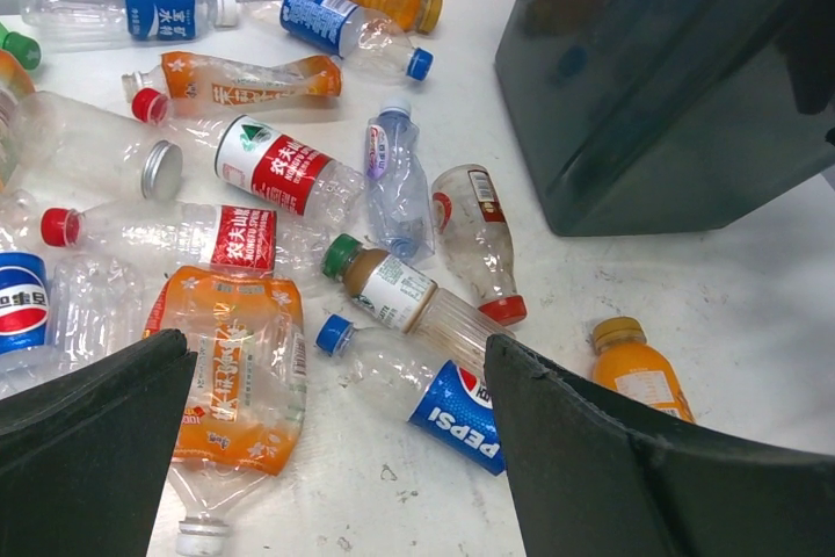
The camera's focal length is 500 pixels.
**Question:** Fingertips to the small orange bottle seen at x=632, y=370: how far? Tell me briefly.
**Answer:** The small orange bottle seen at x=632, y=370 lies roughly 34.1 cm from the fingertips.

